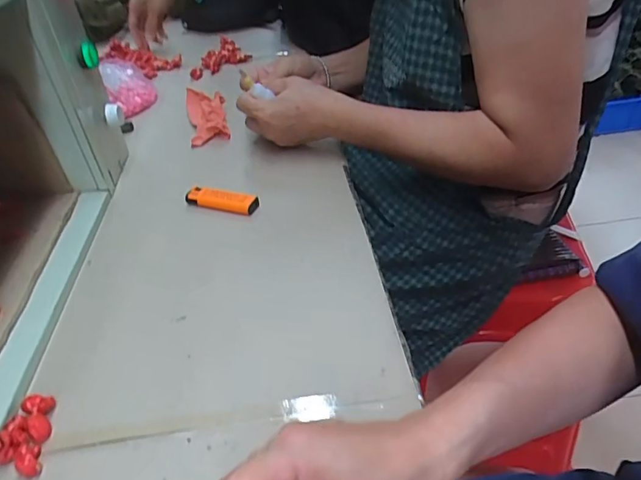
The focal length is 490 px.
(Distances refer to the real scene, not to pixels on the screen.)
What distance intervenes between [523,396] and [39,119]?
49.7 centimetres

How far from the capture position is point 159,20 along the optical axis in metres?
0.923

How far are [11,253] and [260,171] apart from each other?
0.863 feet

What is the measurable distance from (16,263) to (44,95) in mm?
168

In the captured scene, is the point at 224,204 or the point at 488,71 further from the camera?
the point at 224,204

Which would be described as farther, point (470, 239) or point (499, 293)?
point (499, 293)

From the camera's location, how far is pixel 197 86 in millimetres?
829

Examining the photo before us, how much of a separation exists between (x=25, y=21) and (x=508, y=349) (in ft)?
1.592

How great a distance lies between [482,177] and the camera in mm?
519

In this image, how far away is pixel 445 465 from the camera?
0.248 metres

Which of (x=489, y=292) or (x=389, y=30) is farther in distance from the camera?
(x=489, y=292)

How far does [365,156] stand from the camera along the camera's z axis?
667 millimetres

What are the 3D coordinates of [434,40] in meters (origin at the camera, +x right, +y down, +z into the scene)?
(0.124, -0.218, 0.532)

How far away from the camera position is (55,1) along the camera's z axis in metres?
0.469

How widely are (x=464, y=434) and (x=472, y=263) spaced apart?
41.7cm

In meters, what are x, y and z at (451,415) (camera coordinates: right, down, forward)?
(0.072, 0.097, 0.269)

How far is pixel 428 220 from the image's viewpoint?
620 mm

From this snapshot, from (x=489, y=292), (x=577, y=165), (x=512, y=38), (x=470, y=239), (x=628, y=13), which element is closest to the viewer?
(x=512, y=38)

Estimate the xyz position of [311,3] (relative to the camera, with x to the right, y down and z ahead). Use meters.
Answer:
(-0.015, -0.414, 0.853)

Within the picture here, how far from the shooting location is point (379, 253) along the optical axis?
0.663 metres

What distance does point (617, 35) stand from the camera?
50.6 centimetres

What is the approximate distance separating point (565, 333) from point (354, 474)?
0.177 meters

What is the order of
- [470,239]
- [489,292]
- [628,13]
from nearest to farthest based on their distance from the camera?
[628,13]
[470,239]
[489,292]
